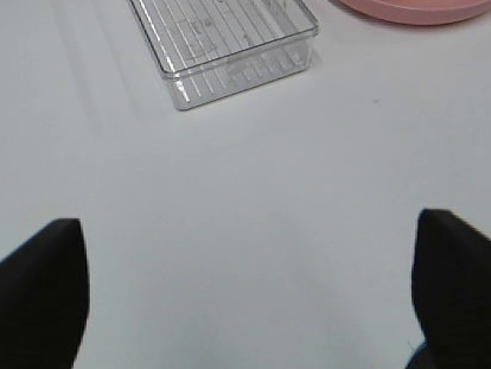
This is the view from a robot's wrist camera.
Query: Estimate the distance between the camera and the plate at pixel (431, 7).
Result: The depth is 0.516m.
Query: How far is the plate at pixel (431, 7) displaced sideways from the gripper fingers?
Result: Probably 0.169m right.
